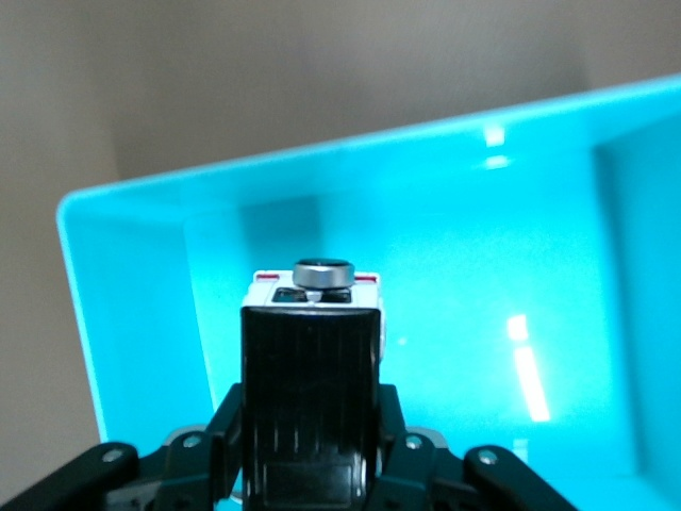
Question: Tell me the distance from the viewpoint to the jeep toy @ x=312, y=383. Use a full sentence.
Answer: The camera's distance to the jeep toy @ x=312, y=383 comes out to 12.1 cm.

Question: Would you say the point at x=175, y=16 is behind the point at x=166, y=196, depth-wise, from the camera's view?
Answer: Yes.

Question: Taking the point at x=414, y=151 as the reference, how far behind it is the point at x=575, y=424 in depth? Use a full sentence.
Answer: Along the optical axis, the point at x=575, y=424 is offset behind the point at x=414, y=151 by 7.0 cm.

Question: Depth reading at the point at x=522, y=488? Use a full sentence.
Answer: The camera is separated from the point at x=522, y=488 by 9.5 cm.

Question: What distance separates the point at x=575, y=424 from the point at x=435, y=383? Use a full sentence.
Answer: The Euclidean distance from the point at x=575, y=424 to the point at x=435, y=383 measures 9.8 cm.

